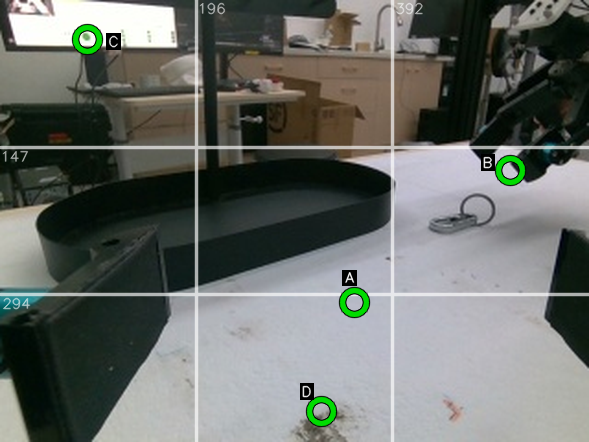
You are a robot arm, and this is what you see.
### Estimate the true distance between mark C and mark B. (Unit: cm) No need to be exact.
154 cm

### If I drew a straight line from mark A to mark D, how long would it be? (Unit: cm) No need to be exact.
8 cm

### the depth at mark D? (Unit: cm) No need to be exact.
17 cm

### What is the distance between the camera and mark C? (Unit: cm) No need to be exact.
149 cm

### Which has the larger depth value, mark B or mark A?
Mark B

